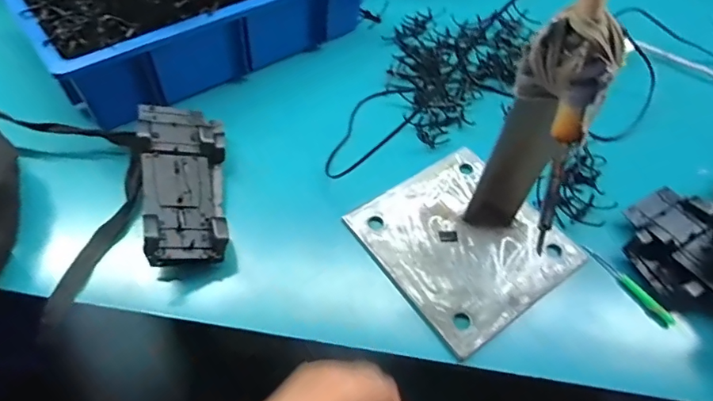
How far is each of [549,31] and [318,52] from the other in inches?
16.32

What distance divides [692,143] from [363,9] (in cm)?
54.0

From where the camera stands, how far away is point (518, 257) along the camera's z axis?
0.523 m

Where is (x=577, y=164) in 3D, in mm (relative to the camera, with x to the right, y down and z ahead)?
(277, -45, 599)

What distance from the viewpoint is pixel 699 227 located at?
530 mm

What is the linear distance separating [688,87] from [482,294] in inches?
19.98

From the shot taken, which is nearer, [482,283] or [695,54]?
[482,283]

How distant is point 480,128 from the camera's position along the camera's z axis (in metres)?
0.626

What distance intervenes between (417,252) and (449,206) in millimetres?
77

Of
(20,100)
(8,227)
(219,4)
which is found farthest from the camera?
(20,100)

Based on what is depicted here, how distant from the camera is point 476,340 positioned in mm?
464

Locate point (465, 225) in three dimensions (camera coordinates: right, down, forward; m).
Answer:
(0.124, 0.028, 0.541)

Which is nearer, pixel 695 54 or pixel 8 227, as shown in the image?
pixel 8 227

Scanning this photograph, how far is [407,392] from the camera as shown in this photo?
0.727 meters

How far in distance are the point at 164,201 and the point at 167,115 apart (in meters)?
0.121

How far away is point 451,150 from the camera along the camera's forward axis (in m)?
0.614

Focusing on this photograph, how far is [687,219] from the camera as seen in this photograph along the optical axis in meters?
0.536

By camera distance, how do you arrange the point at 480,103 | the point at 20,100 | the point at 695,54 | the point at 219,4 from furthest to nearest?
the point at 20,100 → the point at 695,54 → the point at 480,103 → the point at 219,4

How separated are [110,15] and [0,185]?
0.715 ft

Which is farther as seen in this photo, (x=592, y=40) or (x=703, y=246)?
(x=703, y=246)

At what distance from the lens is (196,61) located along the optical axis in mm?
593

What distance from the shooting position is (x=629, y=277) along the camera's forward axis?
512 mm

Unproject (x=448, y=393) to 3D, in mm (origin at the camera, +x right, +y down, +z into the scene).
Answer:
(139, 290, 718)
